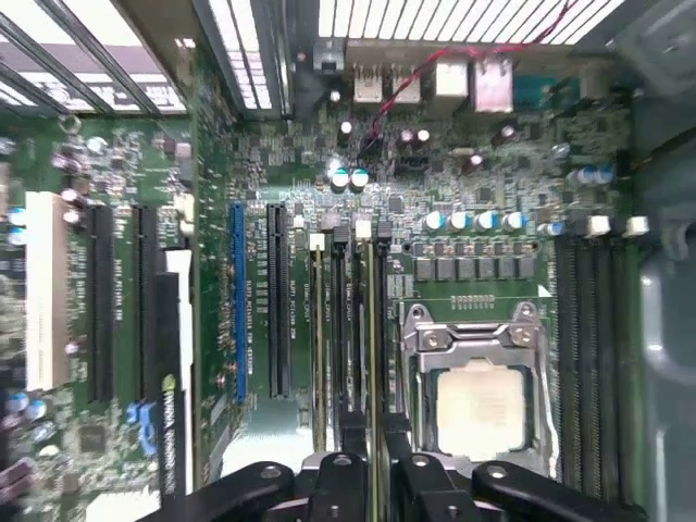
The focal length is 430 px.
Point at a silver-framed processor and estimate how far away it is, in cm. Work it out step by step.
Position in the image: (475, 406)
Opposite edges: (402, 391), (549, 389)
Size in pixels = √((549 - 402)² + (391 - 389)²) = 147 px
Actual size ≈ 7.4 cm
Depth = focal length × actual size / size in pixels = 430 × 7.4 / 147 = 21.6 cm
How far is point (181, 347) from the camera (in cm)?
13.5
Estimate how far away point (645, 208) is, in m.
0.219
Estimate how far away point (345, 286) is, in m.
0.207
